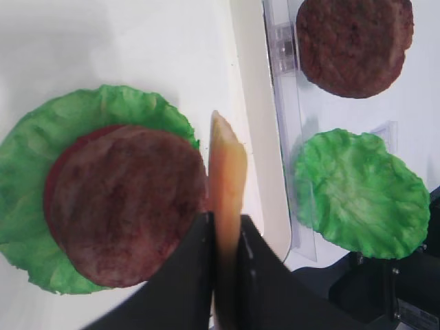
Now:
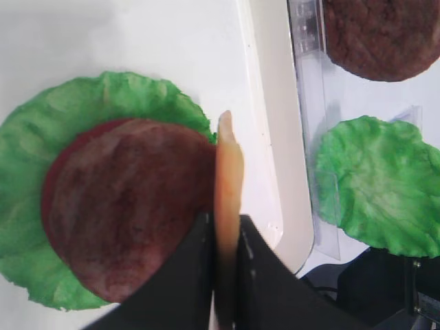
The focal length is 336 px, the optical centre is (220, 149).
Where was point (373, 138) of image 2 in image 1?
[345, 149]
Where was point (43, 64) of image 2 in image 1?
[50, 78]
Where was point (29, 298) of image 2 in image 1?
[29, 280]
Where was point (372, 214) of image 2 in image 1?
[346, 219]
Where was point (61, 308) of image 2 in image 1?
[56, 291]
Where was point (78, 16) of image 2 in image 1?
[81, 37]
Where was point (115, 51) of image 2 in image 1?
[112, 67]
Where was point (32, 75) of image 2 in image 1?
[40, 86]
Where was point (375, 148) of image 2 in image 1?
[346, 157]
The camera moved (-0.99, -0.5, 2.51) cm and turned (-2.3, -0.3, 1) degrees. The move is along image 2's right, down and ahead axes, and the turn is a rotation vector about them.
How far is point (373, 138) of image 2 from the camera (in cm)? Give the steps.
Match in image 1: (345, 149)
Lens distortion: small
Without the rotation = (345, 149) rotated by (2.3, 0.3, -1) degrees = (347, 133)
Parallax in x = 347 − 373 = -26 px
Pixels from centre = 347 − 220 = 127 px
Depth = (focal length × move right − pixels from centre × move ahead) / parallax = (336 × (-0.99) − 127 × 2.51) / (-26) = (-332.64 − 318.77) / (-26) = -651.41 / (-26) = 25.1 cm
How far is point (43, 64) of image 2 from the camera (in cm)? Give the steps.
Match in image 1: (50, 78)
Lens distortion: small
Without the rotation = (50, 78) rotated by (2.3, 0.3, -1) degrees = (49, 67)
Parallax in x = 49 − 43 = 6 px, too small to triangulate
Depth by eye ≈ 16.0 cm
